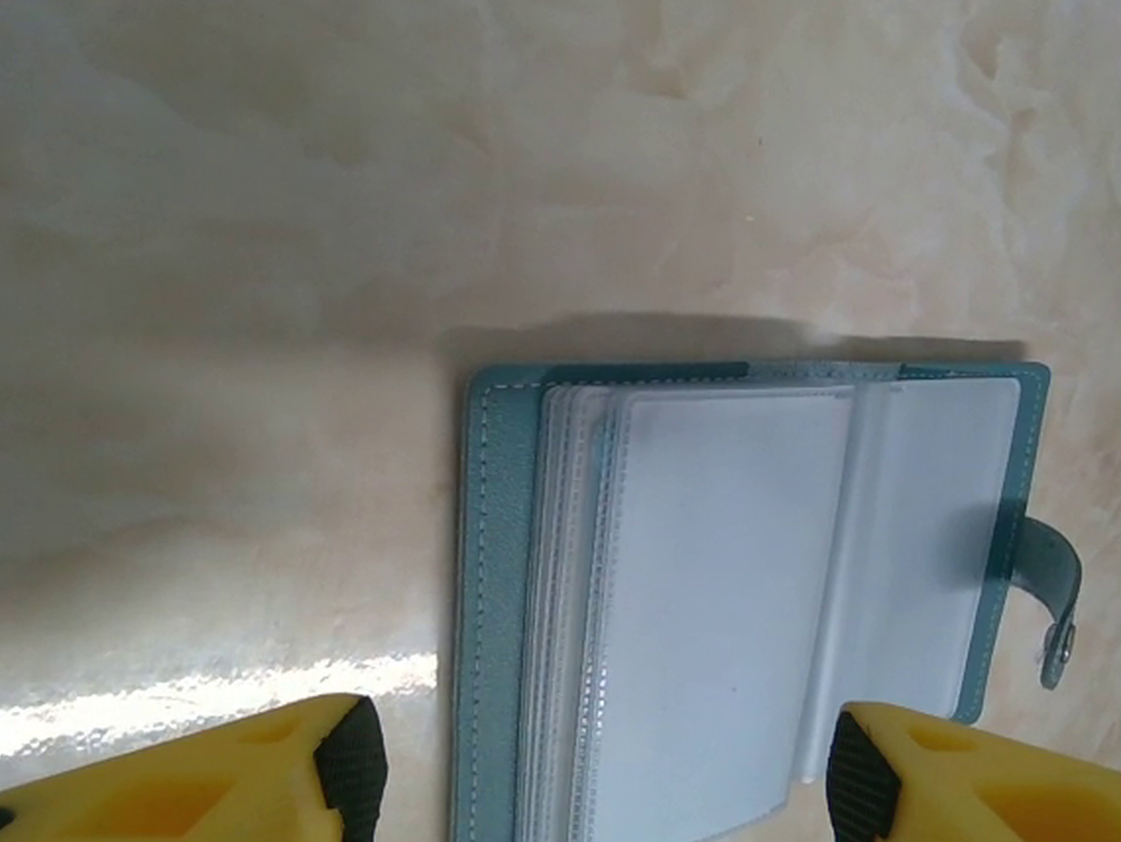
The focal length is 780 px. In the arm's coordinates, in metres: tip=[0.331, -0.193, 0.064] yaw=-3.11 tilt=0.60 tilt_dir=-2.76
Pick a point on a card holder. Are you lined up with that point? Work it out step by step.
Card holder: pixel (862, 618)
Where the gripper would land if lowered straight down: (464, 601)
Error right in the picture ≈ 0.093 m
Error up in the picture ≈ -0.025 m
Picture right, in the arm's axes = (cos(yaw), sin(yaw)) = (cos(-3.11), sin(-3.11)) = (-1.000, -0.032)
Picture up, in the arm's axes = (-sin(yaw), cos(yaw)) = (0.032, -1.000)
Move = error right × picture right + error up × picture up = 0.093 × (-1.000, -0.032) + (-0.025) × (0.032, -1.000) = (-0.094, 0.022) m
Target = tip + move = (0.331, -0.193) + (-0.094, 0.022) = (0.237, -0.171) m
Length of the move = √((-0.094)² + 0.022²) = 0.097 m
Lined up (within 0.02 m)? 0.097 ≥ 0.02, so no
